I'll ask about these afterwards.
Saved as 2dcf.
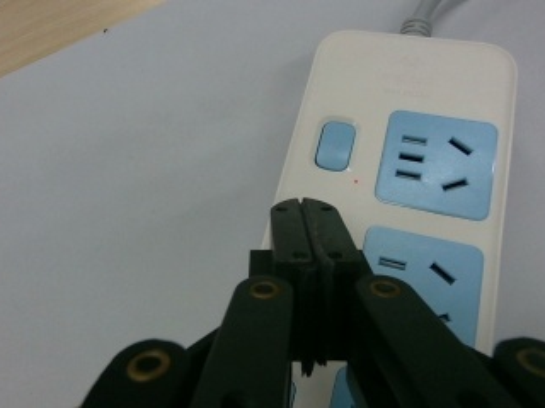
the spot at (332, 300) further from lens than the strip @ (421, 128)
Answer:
nope
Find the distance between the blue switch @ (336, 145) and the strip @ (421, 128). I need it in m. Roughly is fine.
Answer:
about 0.03 m
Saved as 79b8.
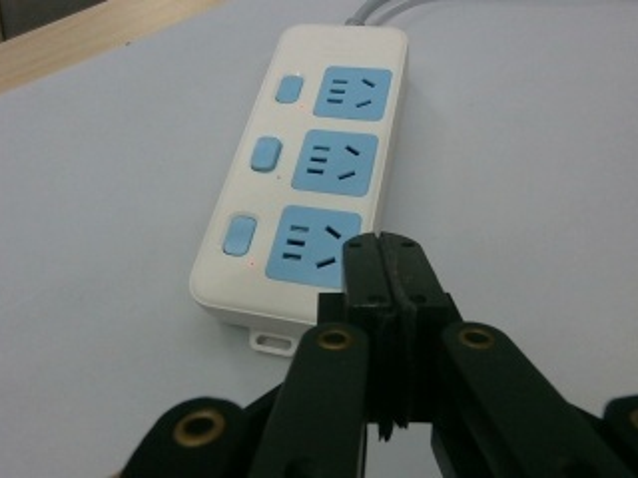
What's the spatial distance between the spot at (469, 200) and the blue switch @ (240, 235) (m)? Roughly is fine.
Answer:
about 0.11 m
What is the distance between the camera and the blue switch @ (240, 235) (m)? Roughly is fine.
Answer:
about 0.18 m
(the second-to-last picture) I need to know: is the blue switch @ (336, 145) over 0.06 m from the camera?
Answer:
yep
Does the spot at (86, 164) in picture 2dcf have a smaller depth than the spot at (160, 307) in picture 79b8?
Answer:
yep
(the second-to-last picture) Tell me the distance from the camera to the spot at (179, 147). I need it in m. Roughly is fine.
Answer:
about 0.17 m
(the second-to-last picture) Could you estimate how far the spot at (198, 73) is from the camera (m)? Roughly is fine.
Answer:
about 0.18 m
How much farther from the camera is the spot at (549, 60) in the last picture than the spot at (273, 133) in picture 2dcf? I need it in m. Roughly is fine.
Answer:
0.08 m
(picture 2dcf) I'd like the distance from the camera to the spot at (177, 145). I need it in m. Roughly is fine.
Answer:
about 0.17 m
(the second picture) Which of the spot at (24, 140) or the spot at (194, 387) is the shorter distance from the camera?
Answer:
the spot at (194, 387)
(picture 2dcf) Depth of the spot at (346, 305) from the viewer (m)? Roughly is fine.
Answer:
about 0.08 m
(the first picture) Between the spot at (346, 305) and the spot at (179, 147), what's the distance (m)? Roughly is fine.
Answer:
about 0.12 m
